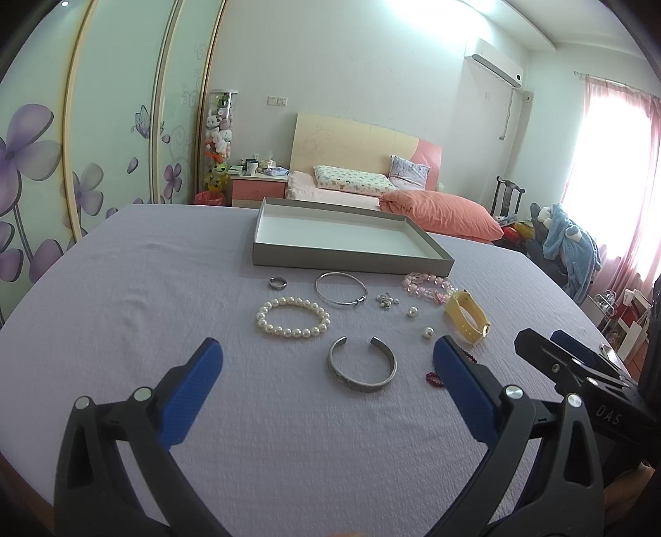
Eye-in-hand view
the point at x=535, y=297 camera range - 427 mm
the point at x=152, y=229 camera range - 375 mm
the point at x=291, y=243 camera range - 409 mm
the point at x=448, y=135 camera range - 2208 mm
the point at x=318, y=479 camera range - 132 mm
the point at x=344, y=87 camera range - 1863 mm
